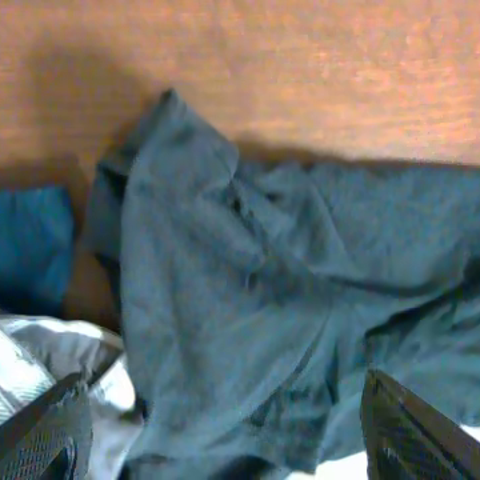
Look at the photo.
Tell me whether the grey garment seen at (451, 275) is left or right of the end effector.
Right
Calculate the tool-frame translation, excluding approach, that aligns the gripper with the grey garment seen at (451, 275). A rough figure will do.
Right: 17 centimetres, down: 10 centimetres
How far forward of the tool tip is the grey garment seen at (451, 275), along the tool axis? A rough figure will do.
~21 centimetres
